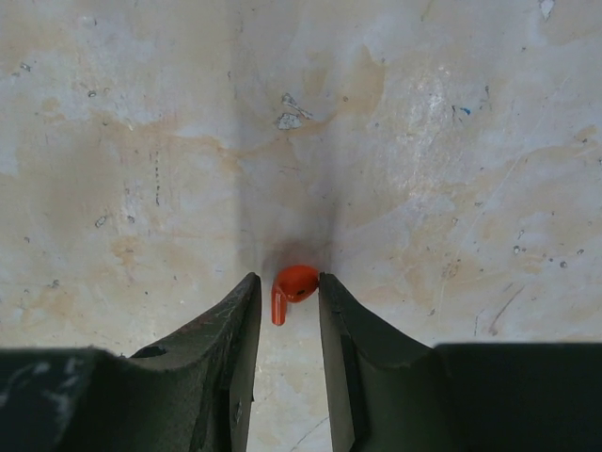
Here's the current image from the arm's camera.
Input: Distance from camera: which is greater, point (110, 17) or point (410, 355)?
Output: point (110, 17)
Input: What is the direct line distance between point (160, 82) and point (507, 129)? I need it in millimeters. No need to be exact. Leave out the unit.
Output: 118
Input: What's farther from the viewpoint: point (195, 230) or point (507, 129)?
Output: point (195, 230)
Input: What distance separates point (599, 178) from the camera? I need it in millimeters. No need to be exact. Leave out the unit.
Output: 130
Input: Along the viewing direction, how far away is point (160, 82)? I need it in millimeters. No need to be exact. Leave out the unit.
Output: 122
Input: Give the depth of point (561, 189) relative to the camera. I need it in millimeters. No need to be exact. Leave out the unit.
Output: 132
Input: how far is it point (599, 178) to point (410, 355)
I need it in millimeters. No need to be exact. Leave out the unit.
Output: 113
